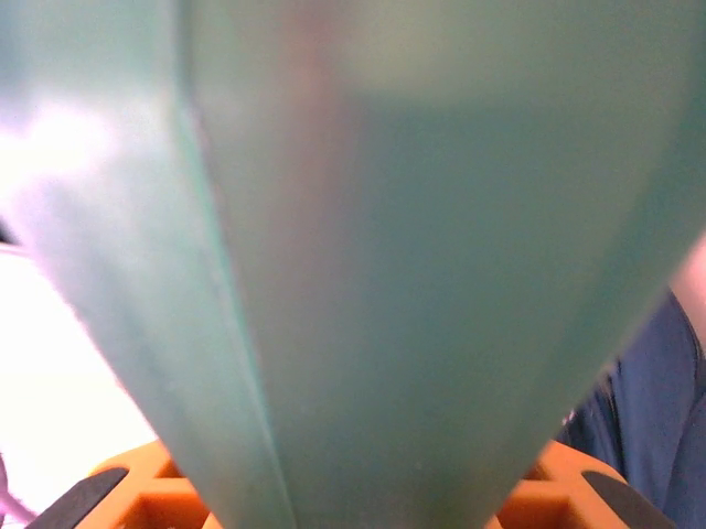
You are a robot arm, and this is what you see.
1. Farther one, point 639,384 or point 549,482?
point 639,384
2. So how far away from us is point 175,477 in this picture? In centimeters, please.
6.2
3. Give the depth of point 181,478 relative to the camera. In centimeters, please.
6.1
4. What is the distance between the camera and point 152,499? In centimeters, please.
5.7
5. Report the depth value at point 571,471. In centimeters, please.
6.2
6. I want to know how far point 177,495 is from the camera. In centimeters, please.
5.8
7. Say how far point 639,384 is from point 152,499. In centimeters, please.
27.4
